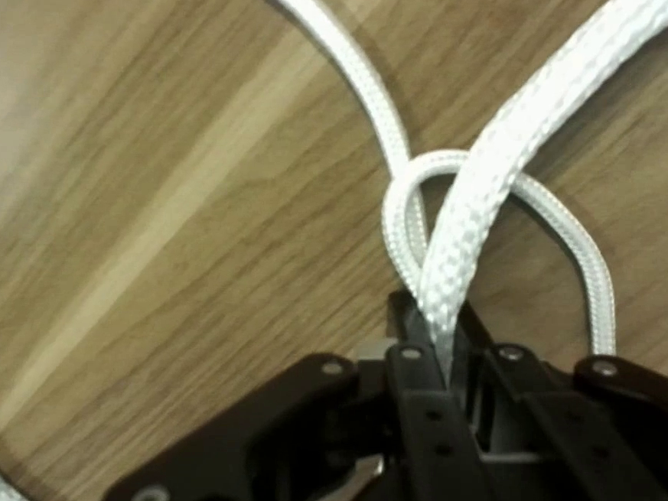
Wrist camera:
**Tell me the distance between the camera and pixel (379,40). Roughly is fine. Write numbers in words.**
one hundred forty-three millimetres

**Which is further off, pixel (181,278) or pixel (406,444)?**
pixel (181,278)

**Relative to the camera, is pixel (327,56) farther off than pixel (547,390)? (yes/no)**
yes

**Pixel (169,399) vs pixel (127,9): is the first one farther from the camera? (yes/no)**
yes

**Based on this photo, what's the distance between pixel (327,56) and pixel (379,40)? Roughly is fine. Write numbers in words.**
fourteen millimetres

**How far would I have to move to get from pixel (406,444) to pixel (547,390) in a straight line? Roughly is fine. Write numbers in words.**
thirty-five millimetres

